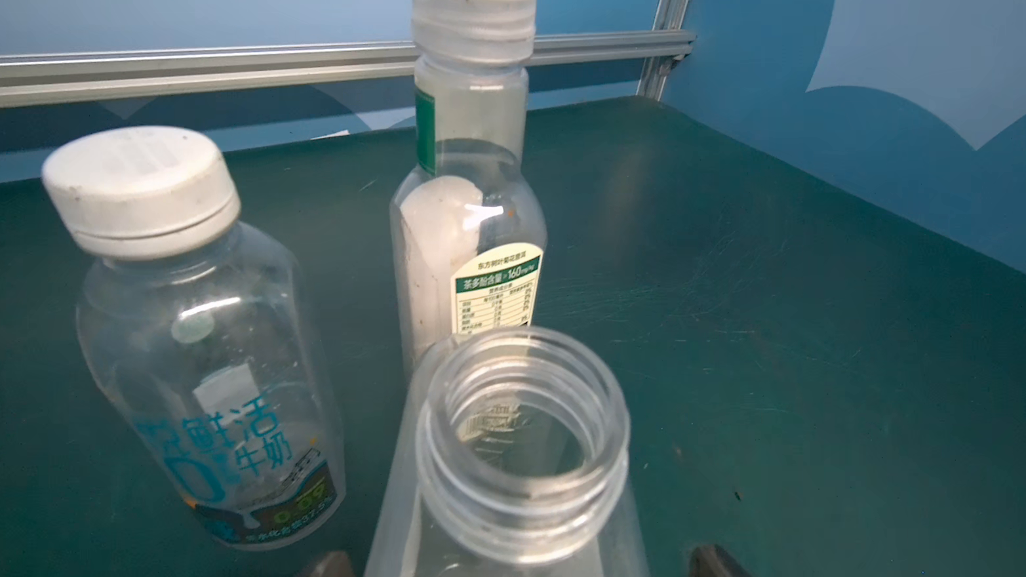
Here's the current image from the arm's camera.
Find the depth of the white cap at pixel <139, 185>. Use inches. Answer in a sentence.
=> In this image, the depth of the white cap at pixel <139, 185> is roughly 4.2 in.
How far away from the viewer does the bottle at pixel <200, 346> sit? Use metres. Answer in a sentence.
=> Relative to the camera, the bottle at pixel <200, 346> sits at a depth of 0.125 m.
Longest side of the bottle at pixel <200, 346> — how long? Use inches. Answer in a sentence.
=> The maximum extent of the bottle at pixel <200, 346> is roughly 6.1 in.
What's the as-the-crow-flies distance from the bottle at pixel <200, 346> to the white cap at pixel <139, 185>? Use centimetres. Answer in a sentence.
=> Going straight from the bottle at pixel <200, 346> to the white cap at pixel <139, 185> covers 4.2 cm.
